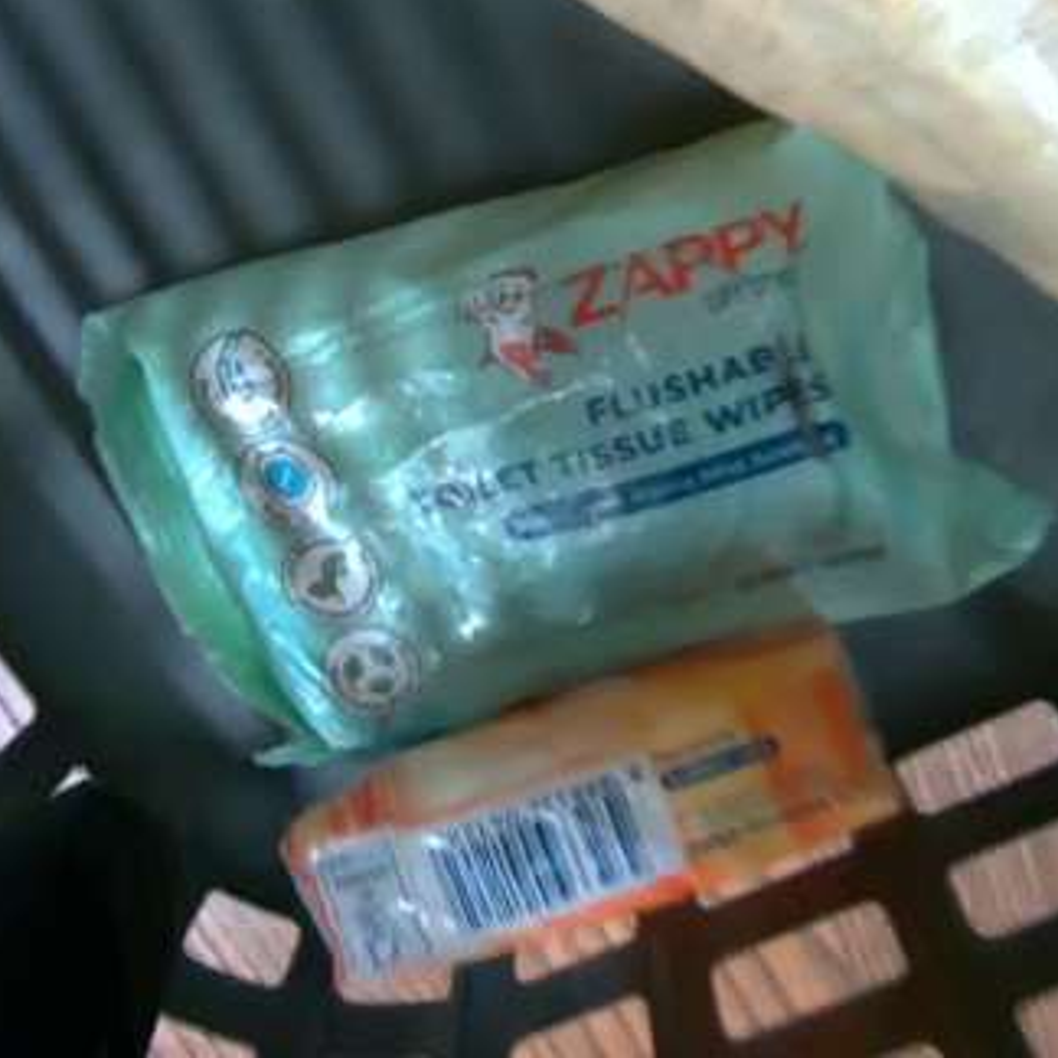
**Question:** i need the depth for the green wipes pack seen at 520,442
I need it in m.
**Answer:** 0.146 meters

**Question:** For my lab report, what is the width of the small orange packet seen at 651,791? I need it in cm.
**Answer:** 2.7 centimeters

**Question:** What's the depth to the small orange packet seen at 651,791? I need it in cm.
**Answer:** 12.9 centimeters

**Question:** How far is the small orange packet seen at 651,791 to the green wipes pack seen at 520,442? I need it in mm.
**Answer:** 50 millimeters

